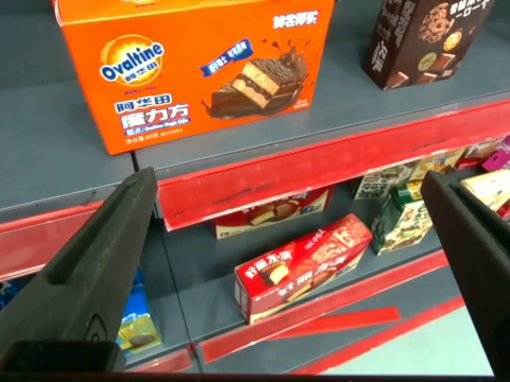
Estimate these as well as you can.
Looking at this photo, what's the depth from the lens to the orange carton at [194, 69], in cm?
23.2 cm.
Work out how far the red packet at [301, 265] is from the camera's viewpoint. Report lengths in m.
0.526 m.
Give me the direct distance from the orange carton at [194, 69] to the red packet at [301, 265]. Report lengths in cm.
36.7 cm.
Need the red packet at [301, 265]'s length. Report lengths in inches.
9.6 in.
